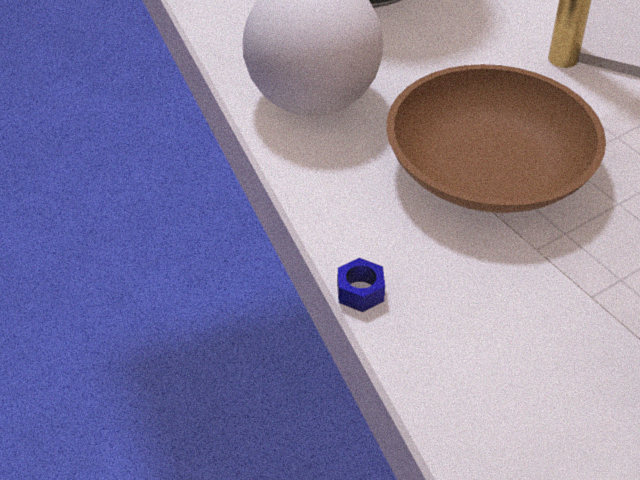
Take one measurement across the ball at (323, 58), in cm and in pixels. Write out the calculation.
Actual span ≈ 5.4 cm
Endpoints: (244, 58), (381, 58)
Span in the image = 381 - 244 = 137 px
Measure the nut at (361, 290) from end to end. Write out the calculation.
Actual span ≈ 1.9 cm
Endpoints: (361, 258), (361, 311)
Span in the image = 311 - 258 = 53 px
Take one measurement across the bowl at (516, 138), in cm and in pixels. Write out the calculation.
Actual span ≈ 8.2 cm
Endpoints: (388, 138), (605, 138)
Span in the image = 605 - 388 = 217 px
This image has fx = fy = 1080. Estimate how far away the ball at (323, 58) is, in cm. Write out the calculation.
Depth = focal length * actual span / span in the image = 1080 * 5.4 / 137 = 42.6 cm
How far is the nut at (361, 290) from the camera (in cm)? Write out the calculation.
Depth = focal length * actual span / span in the image = 1080 * 1.9 / 53 = 38.7 cm
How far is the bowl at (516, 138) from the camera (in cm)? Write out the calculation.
Depth = focal length * actual span / span in the image = 1080 * 8.2 / 217 = 40.8 cm
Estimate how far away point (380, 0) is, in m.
0.499
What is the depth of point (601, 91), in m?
0.463
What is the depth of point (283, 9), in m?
0.413
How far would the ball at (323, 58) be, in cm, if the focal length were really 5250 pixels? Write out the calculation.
Depth = focal length * actual span / span in the image = 5250 * 5.4 / 137 = 206.9 cm
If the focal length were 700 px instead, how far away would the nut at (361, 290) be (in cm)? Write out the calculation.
Depth = focal length * actual span / span in the image = 700 * 1.9 / 53 = 25.1 cm
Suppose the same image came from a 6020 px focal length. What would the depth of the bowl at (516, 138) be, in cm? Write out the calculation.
Depth = focal length * actual span / span in the image = 6020 * 8.2 / 217 = 227.5 cm
